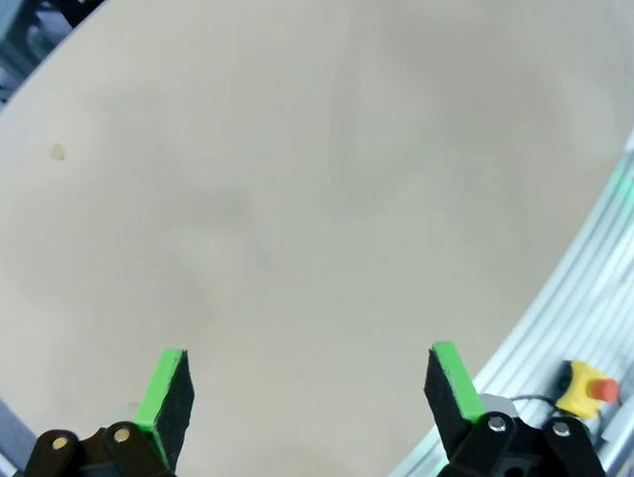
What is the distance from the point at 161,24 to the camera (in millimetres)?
402

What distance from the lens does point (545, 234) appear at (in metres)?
0.454

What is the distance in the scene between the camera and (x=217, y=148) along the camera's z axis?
0.406 metres

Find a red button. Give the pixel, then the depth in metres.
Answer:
(608, 390), 0.503 metres

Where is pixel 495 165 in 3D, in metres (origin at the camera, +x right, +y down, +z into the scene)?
(0.201, -0.082, 0.447)

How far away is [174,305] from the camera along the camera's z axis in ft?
1.297

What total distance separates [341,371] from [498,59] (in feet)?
1.319

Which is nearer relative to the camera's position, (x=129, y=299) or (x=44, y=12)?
(x=129, y=299)

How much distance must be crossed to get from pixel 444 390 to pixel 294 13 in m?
0.425

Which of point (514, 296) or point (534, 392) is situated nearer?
point (514, 296)

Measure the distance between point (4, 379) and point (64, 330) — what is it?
10.7 cm

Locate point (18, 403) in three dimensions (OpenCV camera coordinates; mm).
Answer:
(-329, 182, 364)

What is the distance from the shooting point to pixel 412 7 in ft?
1.447

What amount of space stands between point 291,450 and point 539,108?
19.11 inches

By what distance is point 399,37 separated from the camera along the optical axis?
437 millimetres

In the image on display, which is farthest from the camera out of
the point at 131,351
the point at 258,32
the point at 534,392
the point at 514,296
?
the point at 534,392

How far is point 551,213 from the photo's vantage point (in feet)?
1.498

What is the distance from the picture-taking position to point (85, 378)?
378 mm
